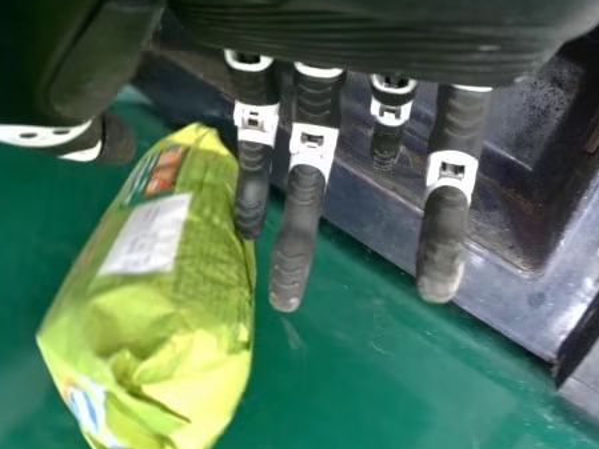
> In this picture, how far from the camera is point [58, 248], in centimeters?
17.4 centimeters
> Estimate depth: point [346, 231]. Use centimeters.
28.0 centimeters
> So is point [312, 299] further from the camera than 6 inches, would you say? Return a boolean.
true
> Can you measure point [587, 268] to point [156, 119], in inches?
11.4 inches
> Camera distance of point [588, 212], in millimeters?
212 millimeters
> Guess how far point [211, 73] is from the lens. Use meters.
0.316 meters
